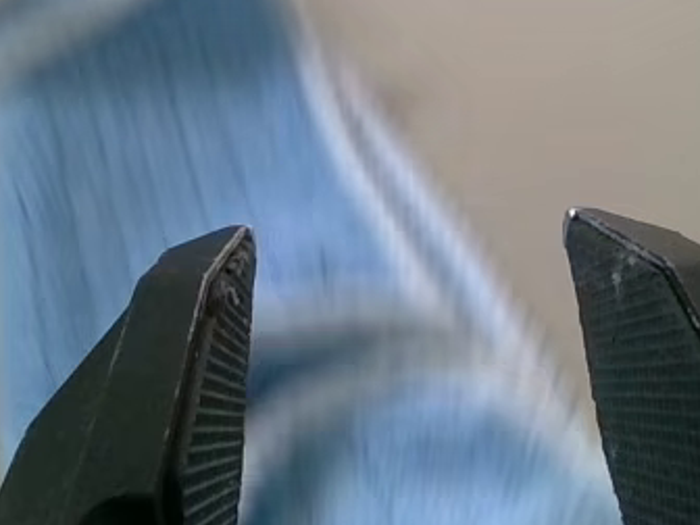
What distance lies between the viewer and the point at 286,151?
0.742 feet

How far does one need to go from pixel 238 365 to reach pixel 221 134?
15.3 centimetres

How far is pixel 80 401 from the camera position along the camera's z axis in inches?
2.69

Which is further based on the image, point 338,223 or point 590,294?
point 338,223

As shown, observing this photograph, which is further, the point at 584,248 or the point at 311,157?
the point at 311,157

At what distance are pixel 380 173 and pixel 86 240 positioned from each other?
0.079 meters

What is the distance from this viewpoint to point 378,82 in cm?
26.2

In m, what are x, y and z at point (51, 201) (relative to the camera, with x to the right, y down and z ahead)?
(-0.081, -0.017, 0.219)

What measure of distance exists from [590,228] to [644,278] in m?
0.018

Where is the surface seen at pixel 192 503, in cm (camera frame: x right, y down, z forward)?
(-1.2, 1.9, 6.6)

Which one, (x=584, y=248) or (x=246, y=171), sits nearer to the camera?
(x=584, y=248)

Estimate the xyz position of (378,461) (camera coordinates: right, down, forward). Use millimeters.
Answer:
(5, 37, 156)

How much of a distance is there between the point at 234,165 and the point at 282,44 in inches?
1.78

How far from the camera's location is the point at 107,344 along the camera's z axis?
0.238 ft

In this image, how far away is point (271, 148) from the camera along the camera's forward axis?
22.7 centimetres

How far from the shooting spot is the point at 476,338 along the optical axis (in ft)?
0.584

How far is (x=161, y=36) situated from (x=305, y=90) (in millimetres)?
48

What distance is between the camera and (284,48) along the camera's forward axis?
24.4cm

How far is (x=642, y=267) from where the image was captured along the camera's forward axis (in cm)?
8.1

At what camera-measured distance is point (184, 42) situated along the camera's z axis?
0.797 feet

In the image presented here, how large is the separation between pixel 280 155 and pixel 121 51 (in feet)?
0.203
